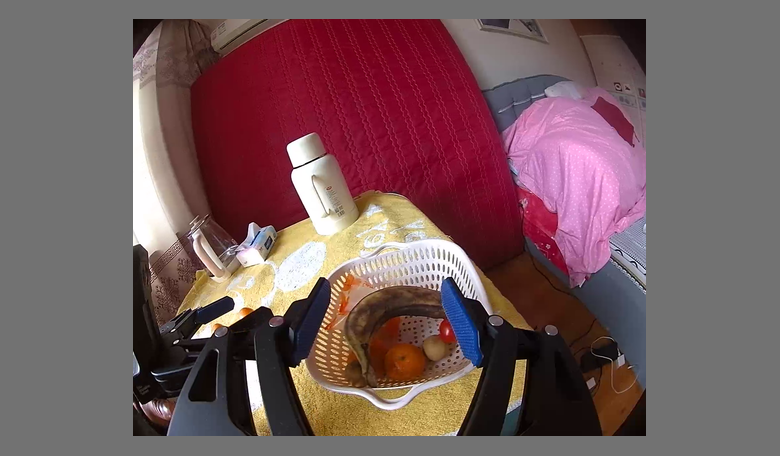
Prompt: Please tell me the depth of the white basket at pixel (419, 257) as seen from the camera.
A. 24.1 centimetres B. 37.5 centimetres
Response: A. 24.1 centimetres

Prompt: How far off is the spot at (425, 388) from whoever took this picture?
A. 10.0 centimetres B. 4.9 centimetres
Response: A. 10.0 centimetres

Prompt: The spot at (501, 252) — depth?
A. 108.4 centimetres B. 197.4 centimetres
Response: A. 108.4 centimetres

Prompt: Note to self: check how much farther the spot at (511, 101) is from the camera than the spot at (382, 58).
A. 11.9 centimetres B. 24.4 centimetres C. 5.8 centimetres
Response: B. 24.4 centimetres

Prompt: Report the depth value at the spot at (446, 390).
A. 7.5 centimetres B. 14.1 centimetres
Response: B. 14.1 centimetres

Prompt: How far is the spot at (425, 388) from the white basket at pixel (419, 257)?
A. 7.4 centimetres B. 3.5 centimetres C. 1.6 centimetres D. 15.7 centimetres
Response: D. 15.7 centimetres

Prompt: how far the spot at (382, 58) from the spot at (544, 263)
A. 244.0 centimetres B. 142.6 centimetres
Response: B. 142.6 centimetres

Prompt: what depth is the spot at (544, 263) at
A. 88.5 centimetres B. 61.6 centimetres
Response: A. 88.5 centimetres

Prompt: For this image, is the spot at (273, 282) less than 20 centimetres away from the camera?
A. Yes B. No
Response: B. No

